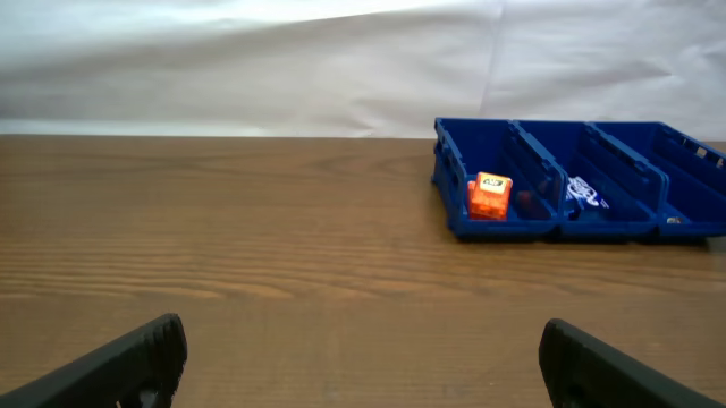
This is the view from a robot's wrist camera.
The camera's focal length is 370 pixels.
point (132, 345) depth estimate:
8.0 cm
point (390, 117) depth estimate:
58.7 cm
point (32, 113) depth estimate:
58.7 cm
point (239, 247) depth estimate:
37.3 cm
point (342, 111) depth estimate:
58.0 cm
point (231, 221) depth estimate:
41.1 cm
